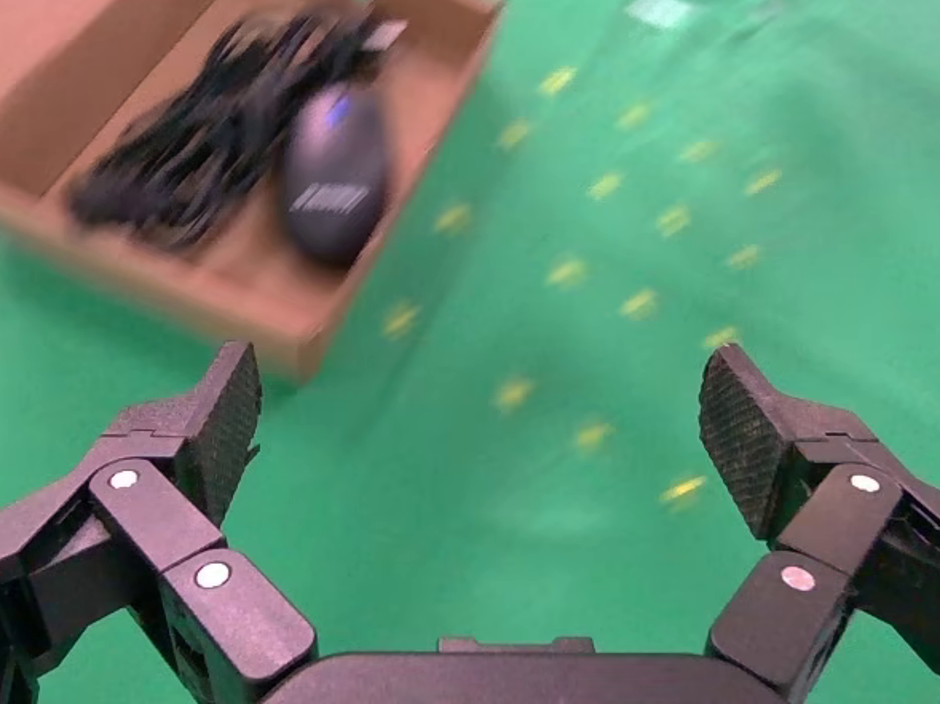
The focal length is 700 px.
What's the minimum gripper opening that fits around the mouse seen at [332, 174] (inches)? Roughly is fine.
About 2 inches.
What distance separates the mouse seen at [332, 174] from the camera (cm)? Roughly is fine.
33 centimetres from the camera.
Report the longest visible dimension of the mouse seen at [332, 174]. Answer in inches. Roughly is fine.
close to 3 inches
